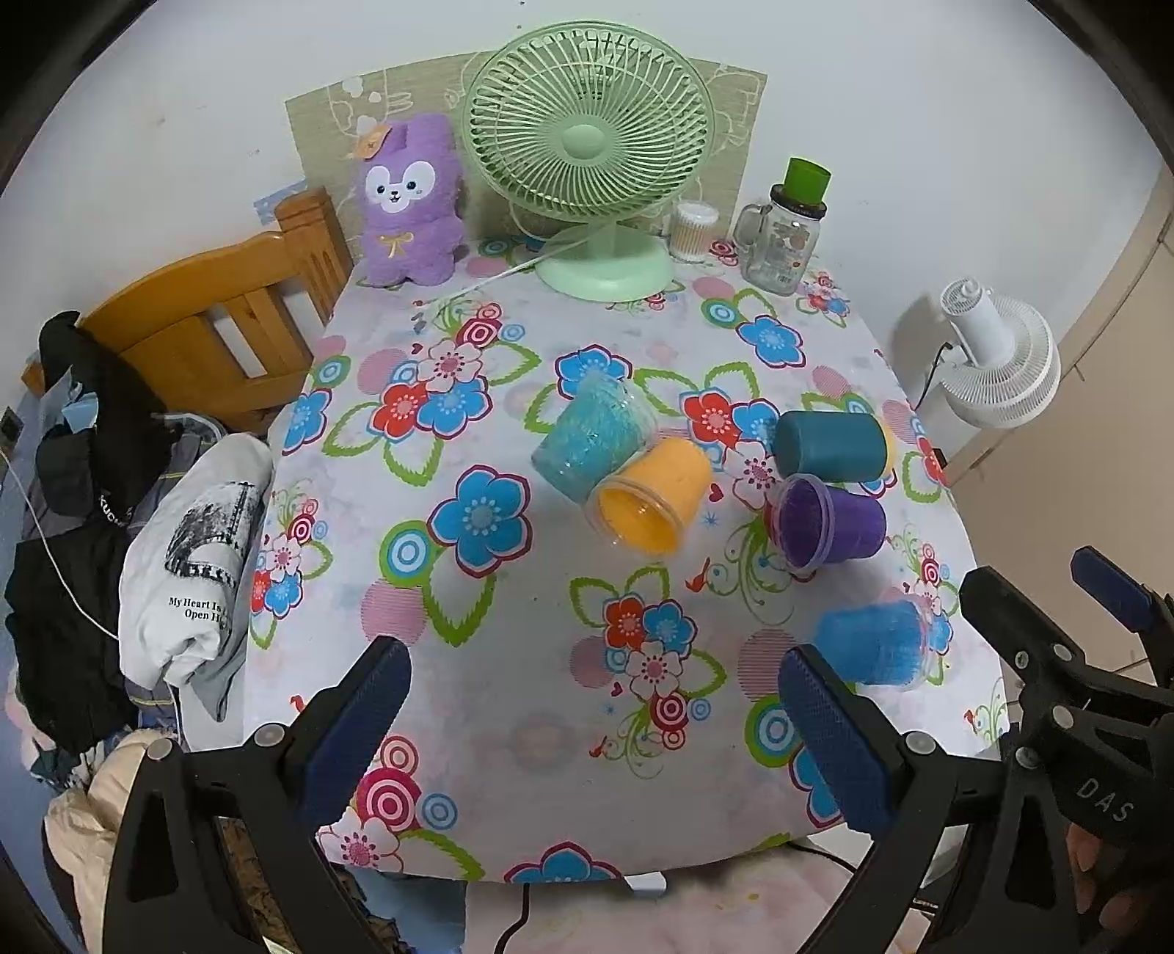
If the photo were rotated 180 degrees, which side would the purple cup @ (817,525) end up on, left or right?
left
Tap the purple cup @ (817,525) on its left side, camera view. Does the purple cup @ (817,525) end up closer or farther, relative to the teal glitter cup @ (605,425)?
farther
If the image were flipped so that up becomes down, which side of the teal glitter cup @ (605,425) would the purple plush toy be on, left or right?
left
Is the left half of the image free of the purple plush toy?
no
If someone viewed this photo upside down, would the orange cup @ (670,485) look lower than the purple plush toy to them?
no
